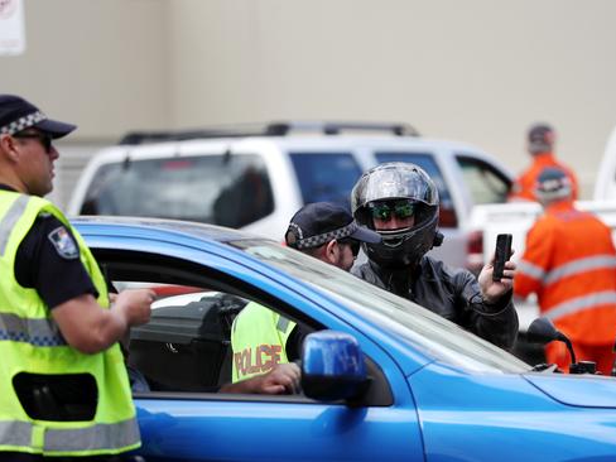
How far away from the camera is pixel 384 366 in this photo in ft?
25.3

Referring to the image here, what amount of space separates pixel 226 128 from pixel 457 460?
27731 mm

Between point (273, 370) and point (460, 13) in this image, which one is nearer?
point (273, 370)

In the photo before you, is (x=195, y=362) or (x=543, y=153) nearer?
(x=195, y=362)

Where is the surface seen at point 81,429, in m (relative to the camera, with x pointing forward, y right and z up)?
(7.11, -0.54, -0.47)

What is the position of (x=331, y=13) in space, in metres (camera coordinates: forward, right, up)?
(35.59, 0.28, 2.60)

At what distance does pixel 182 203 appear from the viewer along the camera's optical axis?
2108cm

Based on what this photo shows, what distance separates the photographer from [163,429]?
771 cm

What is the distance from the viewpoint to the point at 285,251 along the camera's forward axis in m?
8.98

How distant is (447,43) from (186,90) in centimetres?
632

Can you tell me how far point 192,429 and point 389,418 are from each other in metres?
0.51

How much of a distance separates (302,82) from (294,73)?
173mm

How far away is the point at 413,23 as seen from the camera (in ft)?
112

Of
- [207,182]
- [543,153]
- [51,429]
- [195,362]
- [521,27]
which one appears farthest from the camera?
[521,27]

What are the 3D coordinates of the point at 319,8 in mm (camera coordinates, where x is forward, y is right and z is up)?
(35781, 144, 2670)

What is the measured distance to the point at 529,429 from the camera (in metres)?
7.57

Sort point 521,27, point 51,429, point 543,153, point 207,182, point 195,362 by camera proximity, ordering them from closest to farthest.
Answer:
point 51,429
point 195,362
point 207,182
point 543,153
point 521,27

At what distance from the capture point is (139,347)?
949 cm

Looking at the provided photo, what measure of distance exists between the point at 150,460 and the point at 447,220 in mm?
14645

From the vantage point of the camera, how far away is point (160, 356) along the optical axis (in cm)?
948

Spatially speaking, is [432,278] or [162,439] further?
[432,278]

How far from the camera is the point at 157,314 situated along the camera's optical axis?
31.2 feet

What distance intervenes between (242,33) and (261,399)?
97.5 ft
